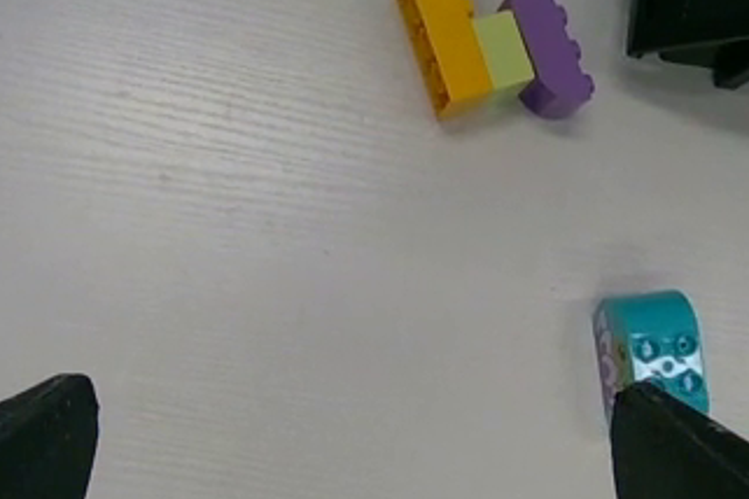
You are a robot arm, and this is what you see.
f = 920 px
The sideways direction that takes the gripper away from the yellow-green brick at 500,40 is left.
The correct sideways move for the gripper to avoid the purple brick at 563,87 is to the left.
